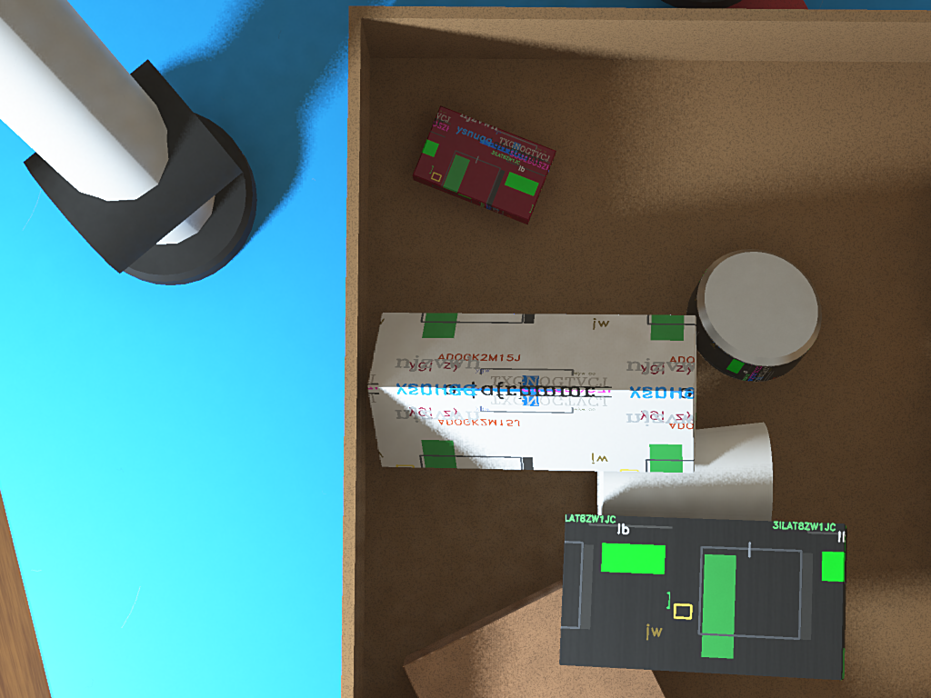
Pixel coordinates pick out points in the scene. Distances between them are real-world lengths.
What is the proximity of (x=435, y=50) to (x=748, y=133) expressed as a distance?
8.74 inches

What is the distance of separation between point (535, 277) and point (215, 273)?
219 millimetres

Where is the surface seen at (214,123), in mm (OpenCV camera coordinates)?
(-168, -151, 1269)

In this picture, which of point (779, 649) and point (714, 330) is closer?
point (779, 649)

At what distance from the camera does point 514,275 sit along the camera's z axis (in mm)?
1291

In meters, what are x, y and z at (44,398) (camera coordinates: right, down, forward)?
(-0.287, 0.034, 1.289)

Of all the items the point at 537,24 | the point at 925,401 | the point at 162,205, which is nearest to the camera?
the point at 162,205

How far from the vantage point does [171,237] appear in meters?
1.231

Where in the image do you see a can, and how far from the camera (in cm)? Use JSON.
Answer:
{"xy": [755, 314], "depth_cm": 123.9}

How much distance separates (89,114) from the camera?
1.005 metres

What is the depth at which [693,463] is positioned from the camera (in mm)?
1197

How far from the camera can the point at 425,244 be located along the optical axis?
1.292 meters

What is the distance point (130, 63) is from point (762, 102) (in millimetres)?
435

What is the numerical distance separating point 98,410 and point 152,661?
17.4 centimetres

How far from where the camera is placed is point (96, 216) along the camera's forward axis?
1.105 metres

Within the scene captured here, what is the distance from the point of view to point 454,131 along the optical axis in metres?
1.274

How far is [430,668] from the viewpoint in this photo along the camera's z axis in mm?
1210

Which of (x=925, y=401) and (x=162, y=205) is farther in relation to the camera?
(x=925, y=401)
